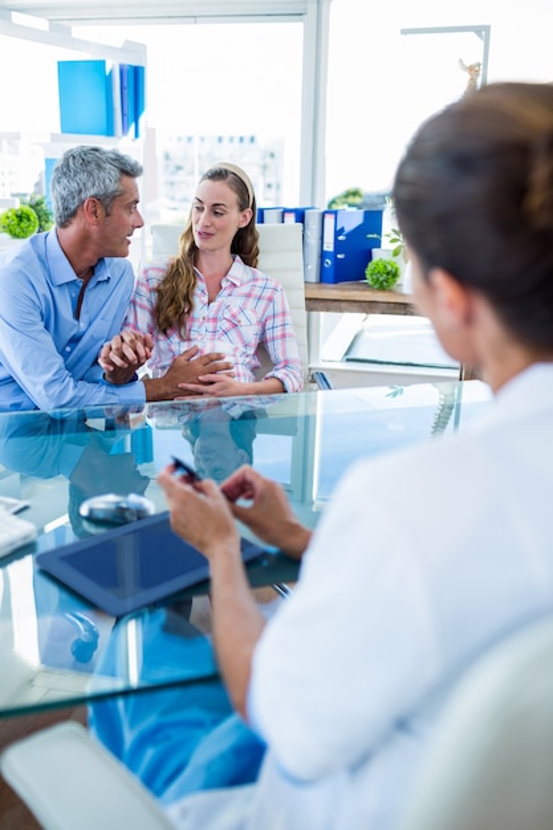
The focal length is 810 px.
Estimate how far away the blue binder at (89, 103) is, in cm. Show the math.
Opposite edges: (85, 60), (86, 135)
Real size ~ 35.5 cm
Size in pixels = sqrt((86 - 85)**2 + (135 - 60)**2) = 75 px
Depth = focal length * real size / size in pixels = 810 * 35.5 / 75 = 383.4 cm
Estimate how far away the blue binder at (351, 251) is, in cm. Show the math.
Opposite edges: (351, 208), (351, 282)
Real size ~ 34.3 cm
Size in pixels = 282 - 208 = 74 px
Depth = focal length * real size / size in pixels = 810 * 34.3 / 74 = 375.4 cm
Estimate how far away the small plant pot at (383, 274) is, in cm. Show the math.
Opposite edges: (365, 274), (400, 274)
Real size ~ 15.8 cm
Size in pixels = 400 - 365 = 35 px
Depth = focal length * real size / size in pixels = 810 * 15.8 / 35 = 365.7 cm
